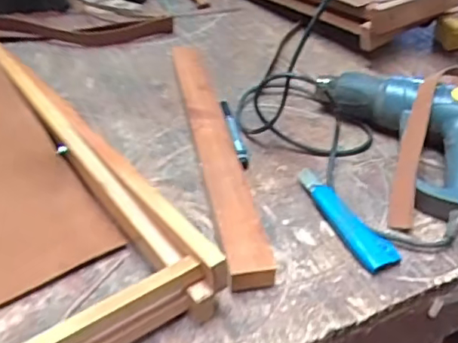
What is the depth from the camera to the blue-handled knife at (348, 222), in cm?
64.3
